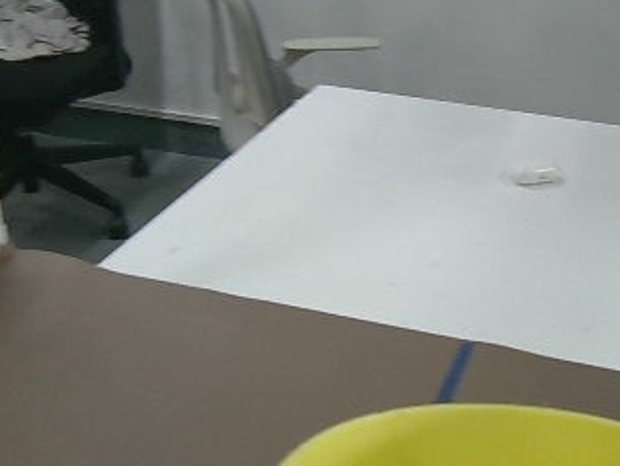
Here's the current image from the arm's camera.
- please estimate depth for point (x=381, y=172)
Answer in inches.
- 42.8 inches
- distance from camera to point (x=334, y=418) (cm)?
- 56.1 centimetres
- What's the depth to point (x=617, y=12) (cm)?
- 229.9 centimetres
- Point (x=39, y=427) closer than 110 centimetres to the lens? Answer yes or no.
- Yes
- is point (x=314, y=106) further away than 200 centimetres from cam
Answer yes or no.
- No
